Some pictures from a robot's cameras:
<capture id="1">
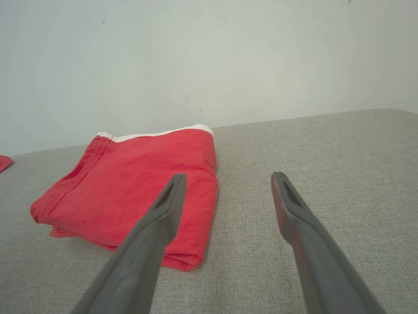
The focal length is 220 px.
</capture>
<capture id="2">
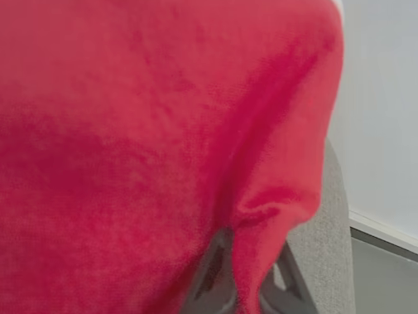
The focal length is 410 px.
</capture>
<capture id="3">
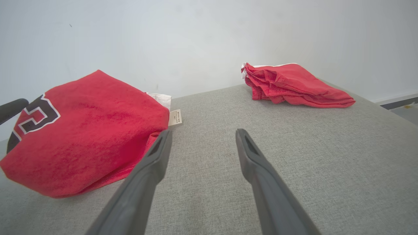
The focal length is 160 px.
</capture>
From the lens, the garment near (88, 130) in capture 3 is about 19.5 cm away.
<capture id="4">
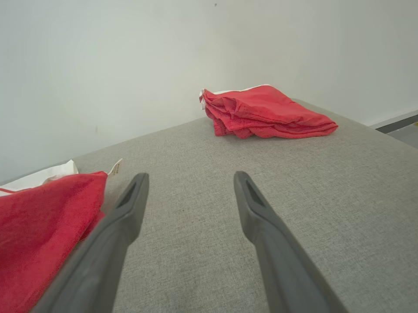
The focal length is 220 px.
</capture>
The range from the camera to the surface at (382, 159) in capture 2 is 44.6 cm.
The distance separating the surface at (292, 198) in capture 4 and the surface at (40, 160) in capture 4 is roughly 64.9 cm.
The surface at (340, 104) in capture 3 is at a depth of 26.9 cm.
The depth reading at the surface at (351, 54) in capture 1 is 48.7 cm.
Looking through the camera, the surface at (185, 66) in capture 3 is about 54.8 cm away.
